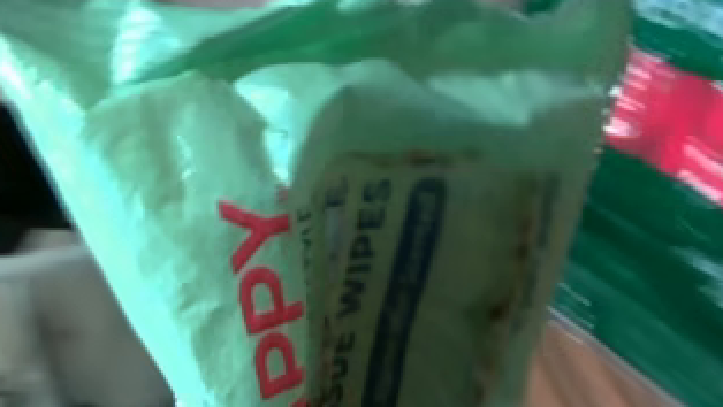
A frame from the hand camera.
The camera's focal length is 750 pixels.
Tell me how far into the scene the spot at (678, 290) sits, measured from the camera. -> 23.3 centimeters.
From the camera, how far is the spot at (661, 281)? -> 23.6 centimeters.
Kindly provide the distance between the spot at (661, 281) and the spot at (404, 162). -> 17.0 centimeters.
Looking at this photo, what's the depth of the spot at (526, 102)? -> 9.6 centimeters.
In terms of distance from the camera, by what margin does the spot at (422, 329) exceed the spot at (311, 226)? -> 2.5 centimeters.
